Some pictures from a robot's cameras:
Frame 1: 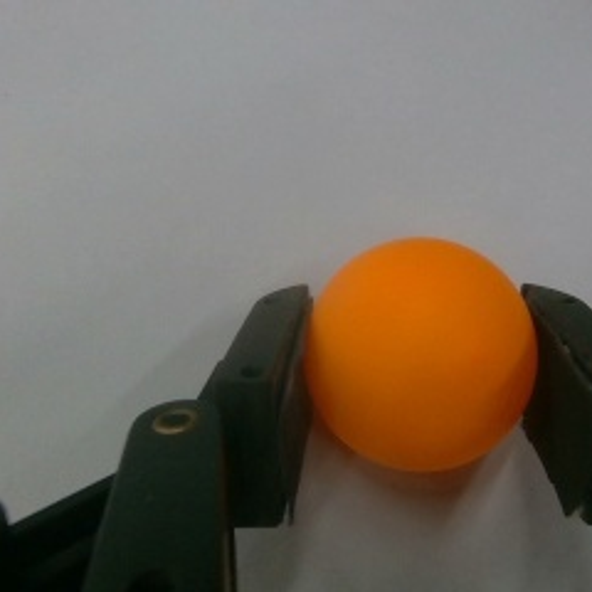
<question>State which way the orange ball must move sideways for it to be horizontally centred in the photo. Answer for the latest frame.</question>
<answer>Left.</answer>
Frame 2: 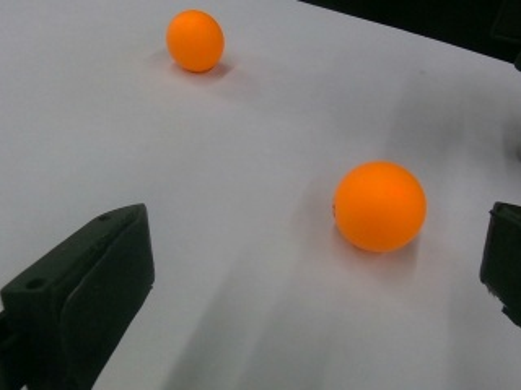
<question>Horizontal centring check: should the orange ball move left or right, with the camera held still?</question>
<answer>Left.</answer>
